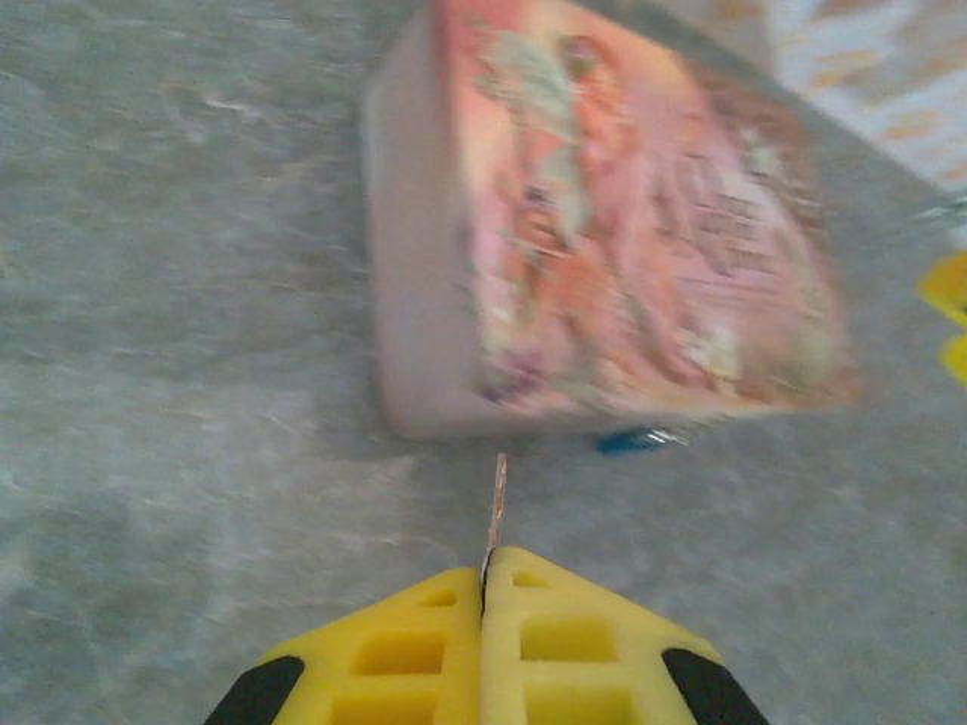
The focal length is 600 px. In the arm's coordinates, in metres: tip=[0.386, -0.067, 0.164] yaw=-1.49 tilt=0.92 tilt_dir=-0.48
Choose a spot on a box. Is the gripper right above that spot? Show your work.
Box: at (605, 227)
Spot straight below the gripper: (246, 561)
Gap right in the picture ≈ 0.101 m
Gap up in the picture ≈ 0.123 m
Picture right, in the arm's axes = (cos(yaw), sin(yaw)) = (cos(-1.49), sin(-1.49)) = (0.081, -0.997)
Picture up, in the arm's axes = (-sin(yaw), cos(yaw)) = (0.997, 0.081)
Move = gap right × picture right + gap up × picture up = 0.101 × (0.081, -0.997) + 0.123 × (0.997, 0.081) = (0.131, -0.091) m
New position = tip + move = (0.386, -0.067) + (0.131, -0.091) = (0.517, -0.158) m
Length of the move = √(0.131² + (-0.091)²) = 0.160 m
Lined up (within 0.02 m)? 0.160 ≥ 0.02, so no
